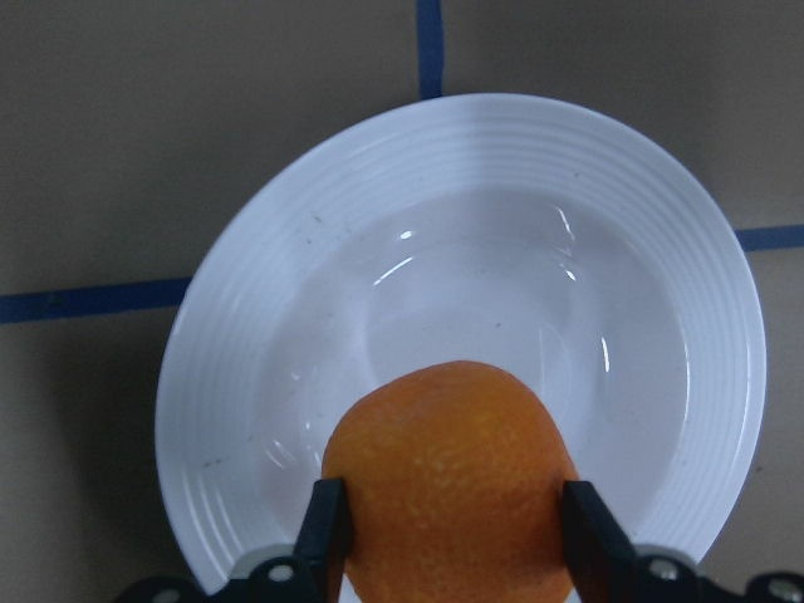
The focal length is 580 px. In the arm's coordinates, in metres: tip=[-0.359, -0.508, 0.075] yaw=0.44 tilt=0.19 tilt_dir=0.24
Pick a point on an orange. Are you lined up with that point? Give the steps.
Orange: pixel (450, 457)
Going straight down, the gripper lands at: (450, 512)
Gap right in the image ≈ -0.003 m
Gap up in the image ≈ 0.020 m
Image right, in the arm's axes = (cos(yaw), sin(yaw)) = (cos(0.44), sin(0.44)) = (0.905, 0.426)
Image up, in the arm's axes = (-sin(yaw), cos(yaw)) = (-0.426, 0.905)
Move = gap right × image right + gap up × image up = -0.003 × (0.905, 0.426) + 0.020 × (-0.426, 0.905) = (-0.011, 0.017) m
Target = tip + move = (-0.359, -0.508) + (-0.011, 0.017) = (-0.370, -0.491) m
Distance to move = √((-0.011)² + 0.017²) = 0.02025 m
Lined up (within 0.02 m)? 0.02025 ≥ 0.02, so no
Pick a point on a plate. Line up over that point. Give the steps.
Plate: pixel (509, 231)
Going straight down, the gripper lands at: (450, 512)
Gap right in the image ≈ 0.037 m
Gap up in the image ≈ 0.074 m
Image right, in the arm's axes = (cos(yaw), sin(yaw)) = (cos(0.44), sin(0.44)) = (0.905, 0.426)
Image up, in the arm's axes = (-sin(yaw), cos(yaw)) = (-0.426, 0.905)
Move = gap right × image right + gap up × image up = 0.037 × (0.905, 0.426) + 0.074 × (-0.426, 0.905) = (0.002, 0.083) m
Target = tip + move = (-0.359, -0.508) + (0.002, 0.083) = (-0.357, -0.425) m
Distance to move = √(0.002² + 0.083²) = 0.083 m
Lined up before the move (within 0.02 m)? 0.083 ≥ 0.02, so no
